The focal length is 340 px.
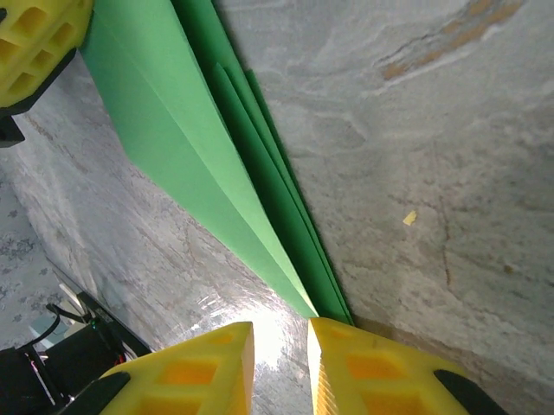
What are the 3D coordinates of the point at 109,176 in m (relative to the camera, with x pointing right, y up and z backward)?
(-0.096, 0.018, -0.192)

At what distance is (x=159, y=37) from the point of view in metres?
0.10

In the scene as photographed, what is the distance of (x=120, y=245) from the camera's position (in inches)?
9.16

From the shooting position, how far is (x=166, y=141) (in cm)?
12.9

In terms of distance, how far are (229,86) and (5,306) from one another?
681 mm

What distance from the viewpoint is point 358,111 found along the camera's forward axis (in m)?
0.07

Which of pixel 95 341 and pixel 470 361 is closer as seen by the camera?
pixel 470 361

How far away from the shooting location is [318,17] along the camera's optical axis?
0.07m

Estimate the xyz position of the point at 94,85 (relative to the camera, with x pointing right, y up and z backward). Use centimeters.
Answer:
(-8.5, 5.7, -15.5)

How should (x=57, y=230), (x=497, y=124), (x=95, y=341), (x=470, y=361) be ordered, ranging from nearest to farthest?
(x=497, y=124), (x=470, y=361), (x=95, y=341), (x=57, y=230)

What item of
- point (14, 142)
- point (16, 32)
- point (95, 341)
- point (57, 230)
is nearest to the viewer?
point (16, 32)

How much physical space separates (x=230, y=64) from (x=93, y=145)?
13.7 centimetres

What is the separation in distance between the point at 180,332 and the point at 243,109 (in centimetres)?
17.6

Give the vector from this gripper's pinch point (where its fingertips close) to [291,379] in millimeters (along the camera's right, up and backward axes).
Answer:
(4, -35, -45)

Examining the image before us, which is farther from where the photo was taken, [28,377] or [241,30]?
[28,377]

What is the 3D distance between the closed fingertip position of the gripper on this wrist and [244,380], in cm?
1.9

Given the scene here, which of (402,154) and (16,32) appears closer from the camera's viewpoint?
(402,154)

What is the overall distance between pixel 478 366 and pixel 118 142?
0.17 meters

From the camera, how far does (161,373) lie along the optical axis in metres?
0.07

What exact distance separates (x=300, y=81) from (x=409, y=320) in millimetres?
63

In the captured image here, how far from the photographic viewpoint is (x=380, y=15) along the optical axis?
2.32 inches

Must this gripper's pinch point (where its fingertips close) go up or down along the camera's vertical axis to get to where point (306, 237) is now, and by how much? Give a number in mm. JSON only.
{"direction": "up", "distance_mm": 27}

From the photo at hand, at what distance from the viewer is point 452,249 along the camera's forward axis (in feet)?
0.22

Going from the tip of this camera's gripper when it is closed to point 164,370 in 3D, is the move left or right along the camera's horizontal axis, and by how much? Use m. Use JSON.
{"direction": "left", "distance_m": 0.024}

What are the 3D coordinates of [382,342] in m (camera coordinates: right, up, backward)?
(0.023, -0.030, -0.075)

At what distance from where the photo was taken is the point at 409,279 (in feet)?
0.26

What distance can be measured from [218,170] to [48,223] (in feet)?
1.34
